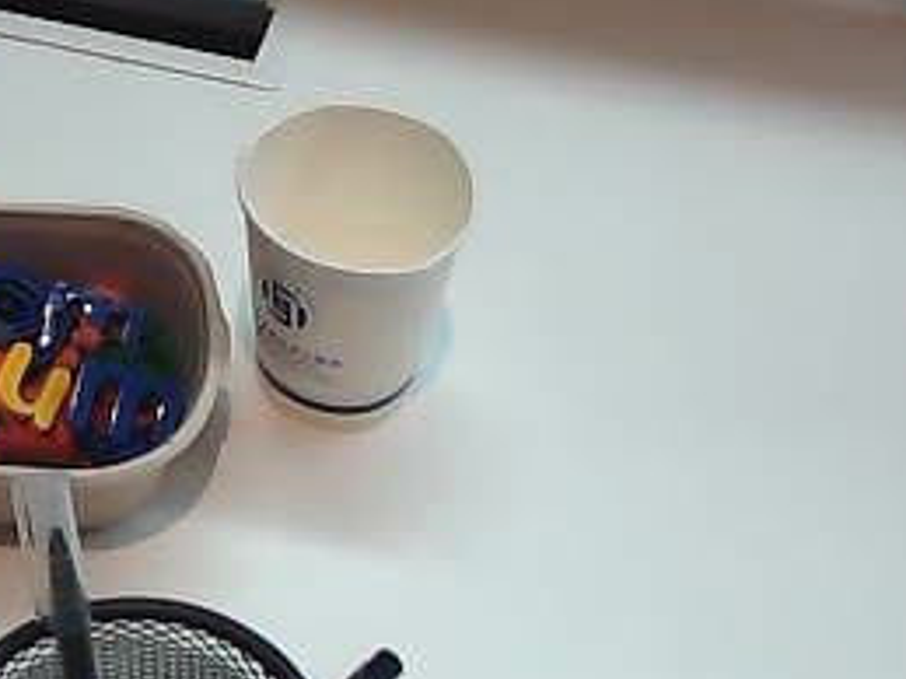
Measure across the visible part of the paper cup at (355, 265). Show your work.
True size ≈ 9.5 cm
Opposite edges: (355, 106), (355, 411)
Size in pixels = 411 - 106 = 305 px
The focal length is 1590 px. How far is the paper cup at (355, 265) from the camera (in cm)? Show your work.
Depth = focal length * true size / size in pixels = 1590 * 9.5 / 305 = 49.5 cm
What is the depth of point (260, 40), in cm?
65.0
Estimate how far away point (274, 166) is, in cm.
48.8
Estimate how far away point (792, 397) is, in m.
0.544
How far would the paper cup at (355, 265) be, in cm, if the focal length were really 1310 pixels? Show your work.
Depth = focal length * true size / size in pixels = 1310 * 9.5 / 305 = 40.8 cm
